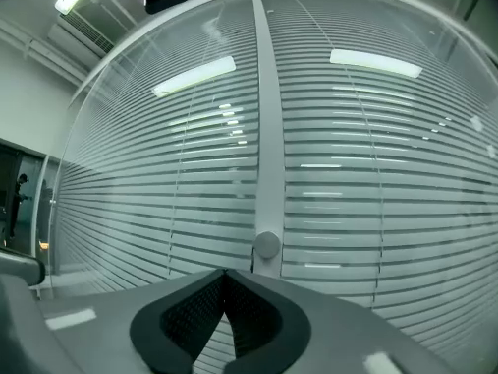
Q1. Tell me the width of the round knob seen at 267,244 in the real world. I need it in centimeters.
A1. I'd put it at 3.1 cm.

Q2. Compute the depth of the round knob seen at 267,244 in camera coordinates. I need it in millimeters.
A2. I'd say 165 mm.

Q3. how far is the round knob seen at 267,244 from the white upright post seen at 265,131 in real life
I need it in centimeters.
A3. approx 15.1 cm

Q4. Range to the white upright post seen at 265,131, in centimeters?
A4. Close to 19.4 cm.

